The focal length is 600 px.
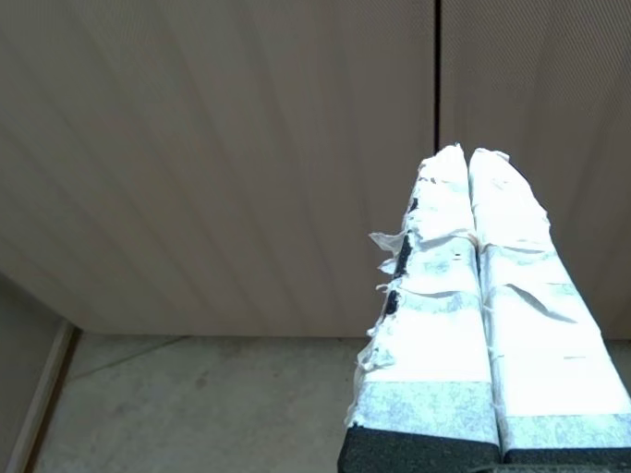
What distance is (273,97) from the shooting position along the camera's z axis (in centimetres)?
33.3

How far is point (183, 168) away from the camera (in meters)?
0.400

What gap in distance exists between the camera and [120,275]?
1.797 ft

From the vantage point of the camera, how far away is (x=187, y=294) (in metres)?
0.566

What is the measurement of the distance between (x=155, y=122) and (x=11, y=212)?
0.175m

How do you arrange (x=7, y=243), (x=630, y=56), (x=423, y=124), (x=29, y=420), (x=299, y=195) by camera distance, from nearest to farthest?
(x=630, y=56)
(x=423, y=124)
(x=299, y=195)
(x=7, y=243)
(x=29, y=420)

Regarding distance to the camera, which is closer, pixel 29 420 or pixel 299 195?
pixel 299 195

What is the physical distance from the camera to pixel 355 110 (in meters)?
0.333

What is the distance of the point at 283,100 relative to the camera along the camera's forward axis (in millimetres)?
333

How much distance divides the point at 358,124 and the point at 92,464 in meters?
0.472

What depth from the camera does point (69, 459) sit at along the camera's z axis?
2.101 ft

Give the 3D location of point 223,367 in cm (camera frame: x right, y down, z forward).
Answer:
(-9.2, 13.5, 65.5)

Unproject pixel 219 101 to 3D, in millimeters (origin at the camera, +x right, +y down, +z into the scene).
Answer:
(-51, -75, 340)

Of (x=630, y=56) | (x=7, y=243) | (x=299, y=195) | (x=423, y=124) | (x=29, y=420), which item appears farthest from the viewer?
(x=29, y=420)

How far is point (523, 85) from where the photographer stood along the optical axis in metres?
0.301

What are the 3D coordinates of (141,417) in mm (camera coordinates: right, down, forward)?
(-170, 181, 648)

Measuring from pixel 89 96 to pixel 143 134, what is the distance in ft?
0.121

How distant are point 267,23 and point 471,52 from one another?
100 millimetres

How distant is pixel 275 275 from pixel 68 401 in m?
0.296

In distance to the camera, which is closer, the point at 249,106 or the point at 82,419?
the point at 249,106

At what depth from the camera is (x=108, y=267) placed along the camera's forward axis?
536 millimetres

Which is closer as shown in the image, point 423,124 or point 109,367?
point 423,124

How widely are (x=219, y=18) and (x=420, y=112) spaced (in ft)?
0.378
